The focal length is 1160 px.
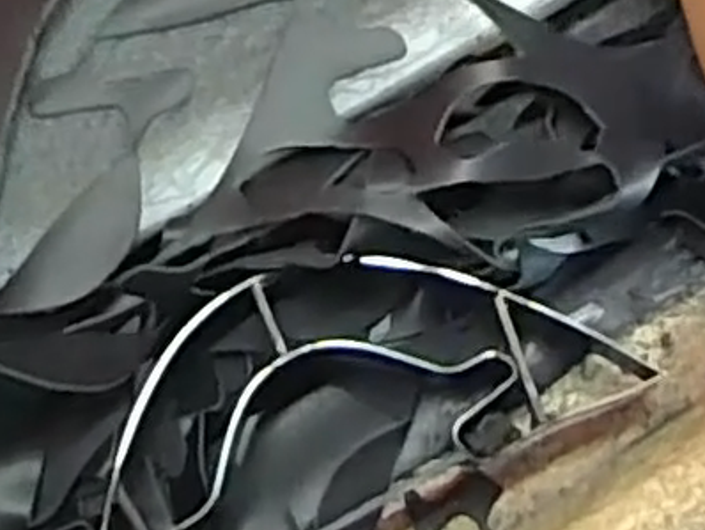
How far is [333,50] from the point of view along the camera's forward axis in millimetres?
511

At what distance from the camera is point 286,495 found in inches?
19.77

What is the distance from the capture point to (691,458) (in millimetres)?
479

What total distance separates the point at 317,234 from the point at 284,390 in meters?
0.075

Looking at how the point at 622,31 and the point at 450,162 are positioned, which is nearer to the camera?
the point at 450,162

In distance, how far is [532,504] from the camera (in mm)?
501

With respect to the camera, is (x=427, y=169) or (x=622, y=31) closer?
(x=427, y=169)

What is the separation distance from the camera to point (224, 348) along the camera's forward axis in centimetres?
51.4

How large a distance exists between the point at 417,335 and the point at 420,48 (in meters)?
0.126

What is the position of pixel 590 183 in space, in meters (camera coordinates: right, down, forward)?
(0.107, -0.037, 0.518)

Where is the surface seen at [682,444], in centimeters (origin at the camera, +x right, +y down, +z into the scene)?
(14.2, 7.7, 48.6)

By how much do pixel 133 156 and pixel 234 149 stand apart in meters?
0.043

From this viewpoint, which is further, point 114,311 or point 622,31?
point 622,31

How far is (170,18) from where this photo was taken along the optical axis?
20.16 inches

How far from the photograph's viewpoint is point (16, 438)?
0.495 m

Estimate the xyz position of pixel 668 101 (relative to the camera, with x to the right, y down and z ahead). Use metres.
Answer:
(0.142, -0.073, 0.518)

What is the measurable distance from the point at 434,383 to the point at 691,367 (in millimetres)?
117

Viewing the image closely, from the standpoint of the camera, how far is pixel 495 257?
483 millimetres

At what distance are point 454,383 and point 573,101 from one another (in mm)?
133

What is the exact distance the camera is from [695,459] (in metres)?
0.478

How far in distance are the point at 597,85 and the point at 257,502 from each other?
0.771 feet
